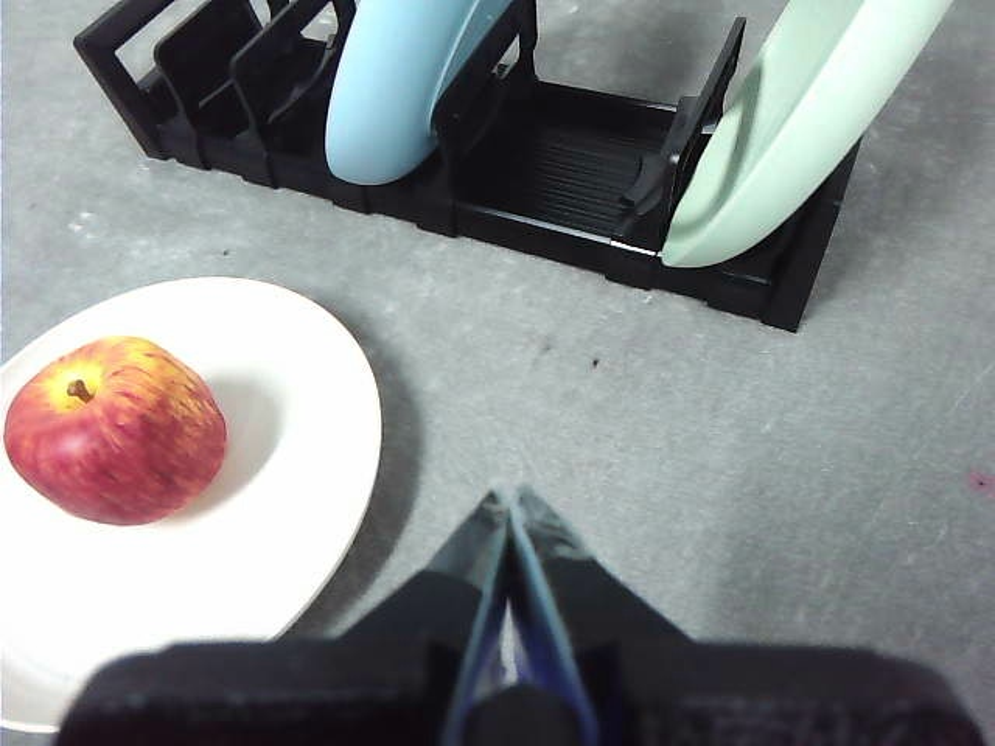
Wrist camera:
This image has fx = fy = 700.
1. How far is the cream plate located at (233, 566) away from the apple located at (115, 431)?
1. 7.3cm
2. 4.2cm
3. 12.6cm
1
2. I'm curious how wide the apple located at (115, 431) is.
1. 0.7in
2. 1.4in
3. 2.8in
3
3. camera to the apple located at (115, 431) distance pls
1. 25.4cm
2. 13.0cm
1
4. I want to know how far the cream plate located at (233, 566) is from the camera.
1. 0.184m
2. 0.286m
2
